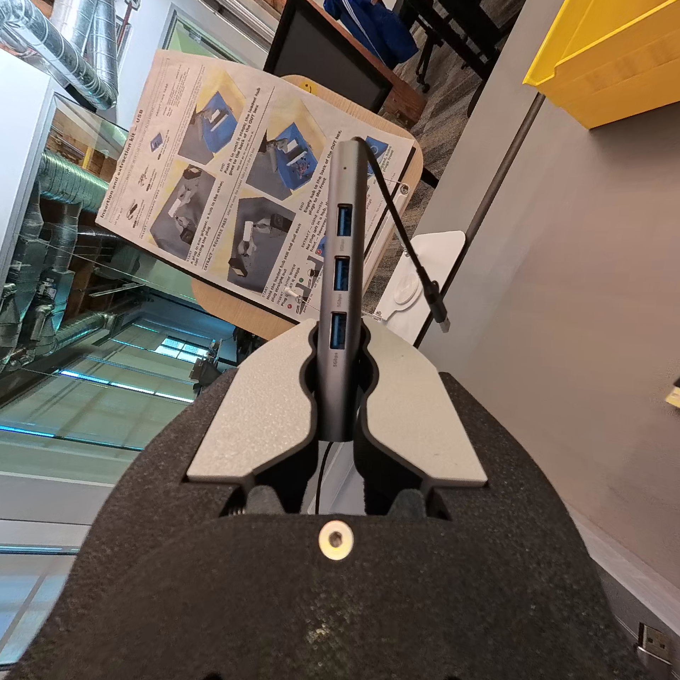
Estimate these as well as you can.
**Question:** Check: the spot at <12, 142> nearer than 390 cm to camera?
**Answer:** Yes.

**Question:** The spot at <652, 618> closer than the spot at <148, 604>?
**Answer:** No.

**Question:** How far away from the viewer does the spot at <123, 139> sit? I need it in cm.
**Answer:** 284.7 cm.

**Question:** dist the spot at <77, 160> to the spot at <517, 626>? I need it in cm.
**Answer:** 484.4 cm.

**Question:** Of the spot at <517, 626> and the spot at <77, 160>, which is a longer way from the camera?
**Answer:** The spot at <77, 160>.

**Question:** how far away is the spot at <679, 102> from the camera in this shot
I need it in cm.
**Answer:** 26.2 cm.

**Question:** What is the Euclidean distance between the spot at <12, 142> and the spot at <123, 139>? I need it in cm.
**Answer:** 123.9 cm.

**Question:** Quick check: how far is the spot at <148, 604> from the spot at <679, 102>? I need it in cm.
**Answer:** 48.0 cm.

